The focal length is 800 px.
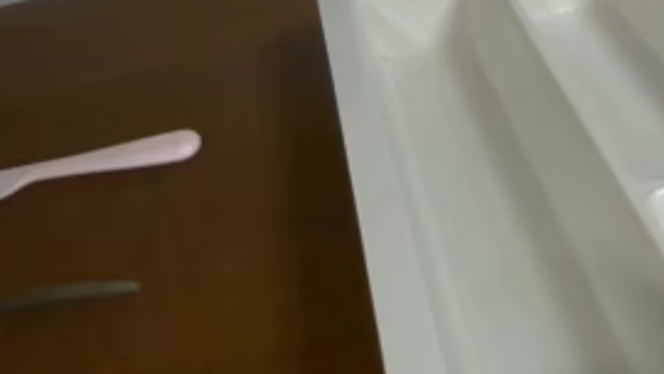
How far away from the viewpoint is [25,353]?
13.59 inches

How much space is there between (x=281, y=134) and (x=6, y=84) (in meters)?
0.217

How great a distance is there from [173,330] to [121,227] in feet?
0.248

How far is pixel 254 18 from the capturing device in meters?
0.514

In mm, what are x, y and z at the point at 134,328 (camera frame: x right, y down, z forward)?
(-81, 57, 341)

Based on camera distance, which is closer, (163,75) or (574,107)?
(574,107)

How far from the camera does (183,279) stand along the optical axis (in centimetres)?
35.4

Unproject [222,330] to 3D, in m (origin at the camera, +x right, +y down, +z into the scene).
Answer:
(-0.043, 0.056, 0.328)

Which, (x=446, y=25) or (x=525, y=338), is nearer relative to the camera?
(x=525, y=338)

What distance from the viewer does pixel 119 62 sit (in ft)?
1.670

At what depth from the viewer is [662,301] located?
0.256 meters

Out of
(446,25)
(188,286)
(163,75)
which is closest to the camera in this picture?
(188,286)

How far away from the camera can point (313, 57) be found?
1.511ft

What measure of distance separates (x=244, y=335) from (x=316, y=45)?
20.5 cm

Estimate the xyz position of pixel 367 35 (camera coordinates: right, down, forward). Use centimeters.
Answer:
(1.8, -7.7, 40.0)

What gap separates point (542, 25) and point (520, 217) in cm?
14.5

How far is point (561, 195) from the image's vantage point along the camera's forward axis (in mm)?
328

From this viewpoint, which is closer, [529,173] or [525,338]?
[525,338]

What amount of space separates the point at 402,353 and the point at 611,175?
10.0cm

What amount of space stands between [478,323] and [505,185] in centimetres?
7.3

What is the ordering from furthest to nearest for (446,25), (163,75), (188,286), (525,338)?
(163,75)
(446,25)
(188,286)
(525,338)

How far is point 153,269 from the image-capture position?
1.192 feet

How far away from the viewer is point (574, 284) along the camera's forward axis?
30.6 centimetres
